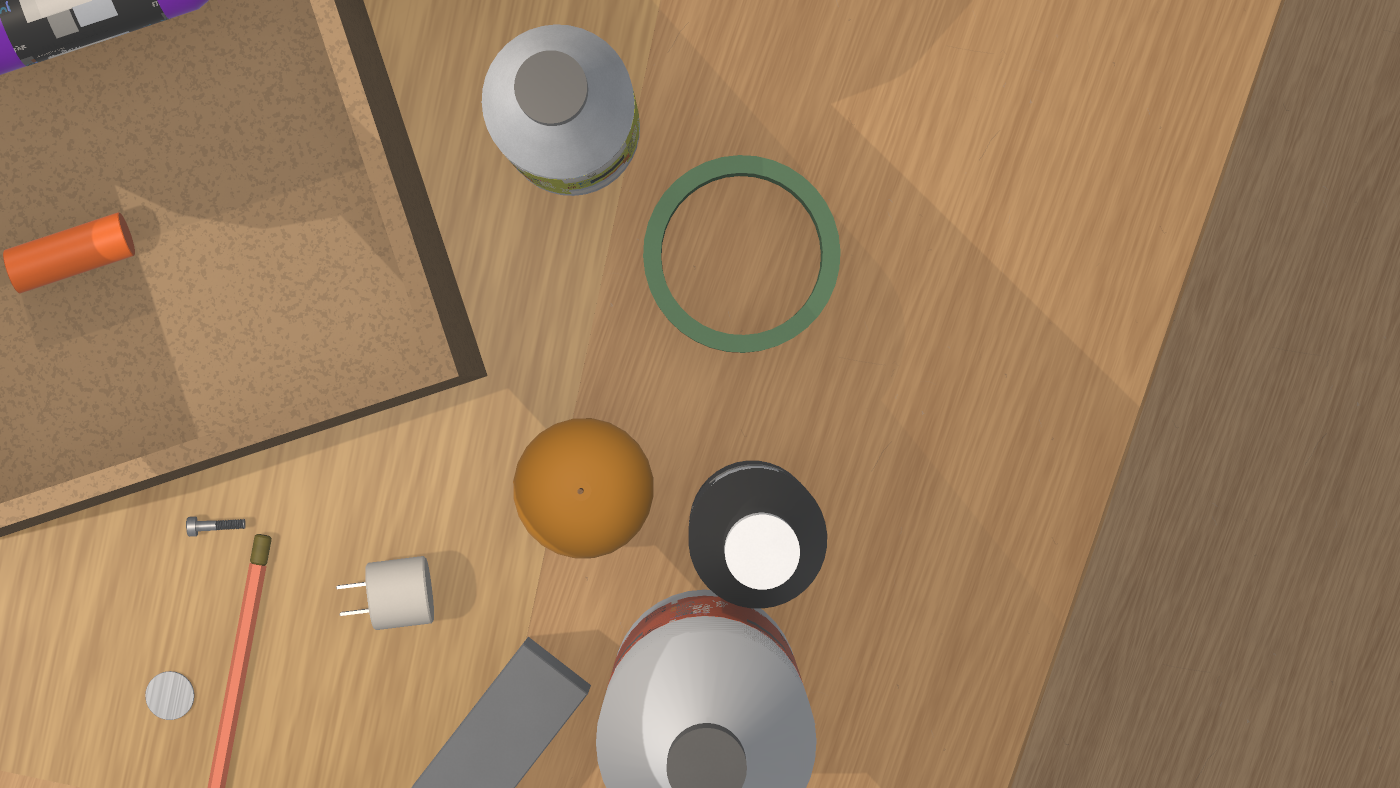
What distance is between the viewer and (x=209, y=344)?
1.410 meters

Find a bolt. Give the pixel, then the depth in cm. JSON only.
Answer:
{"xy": [212, 525], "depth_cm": 140.7}

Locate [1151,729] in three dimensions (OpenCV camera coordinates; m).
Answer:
(0.332, 0.247, 2.182)

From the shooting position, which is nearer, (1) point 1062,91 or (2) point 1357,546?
(1) point 1062,91

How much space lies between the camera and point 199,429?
1.411 m

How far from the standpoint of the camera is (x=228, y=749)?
55.43 inches

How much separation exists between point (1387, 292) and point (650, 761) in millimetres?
1184

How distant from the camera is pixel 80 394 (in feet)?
4.628

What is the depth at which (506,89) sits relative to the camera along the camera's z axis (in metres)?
1.250

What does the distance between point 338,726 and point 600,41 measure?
365 millimetres

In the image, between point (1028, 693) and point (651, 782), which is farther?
point (1028, 693)

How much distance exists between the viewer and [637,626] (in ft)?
4.462

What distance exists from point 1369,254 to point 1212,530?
0.233 meters

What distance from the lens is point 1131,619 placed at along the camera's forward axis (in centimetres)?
218.1

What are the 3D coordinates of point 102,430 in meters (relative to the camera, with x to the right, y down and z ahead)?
(-0.284, 0.017, 1.411)

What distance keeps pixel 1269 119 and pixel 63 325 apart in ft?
3.503

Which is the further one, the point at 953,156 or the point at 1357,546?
the point at 1357,546

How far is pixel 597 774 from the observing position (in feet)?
4.643
